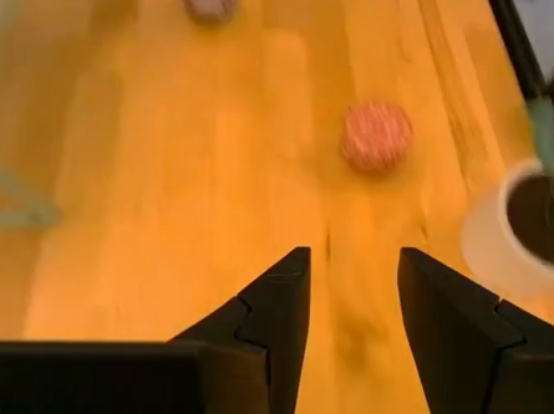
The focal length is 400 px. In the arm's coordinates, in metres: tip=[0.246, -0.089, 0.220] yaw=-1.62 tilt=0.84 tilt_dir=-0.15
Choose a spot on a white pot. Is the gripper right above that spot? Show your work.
White pot: pixel (509, 270)
Going straight down, the gripper lands at: (299, 356)
Gap right in the image ≈ 0.163 m
Gap up in the image ≈ 0.060 m
Image right, in the arm's axes = (cos(yaw), sin(yaw)) = (cos(-1.62), sin(-1.62)) = (-0.049, -0.999)
Image up, in the arm's axes = (-sin(yaw), cos(yaw)) = (0.999, -0.049)
Move = gap right × image right + gap up × image up = 0.163 × (-0.049, -0.999) + 0.060 × (0.999, -0.049) = (0.052, -0.166) m
New position = tip + move = (0.246, -0.089) + (0.052, -0.166) = (0.298, -0.255) m
Length of the move = √(0.052² + (-0.166)²) = 0.174 m
Lined up (within 0.02 m)? 0.174 ≥ 0.02, so no
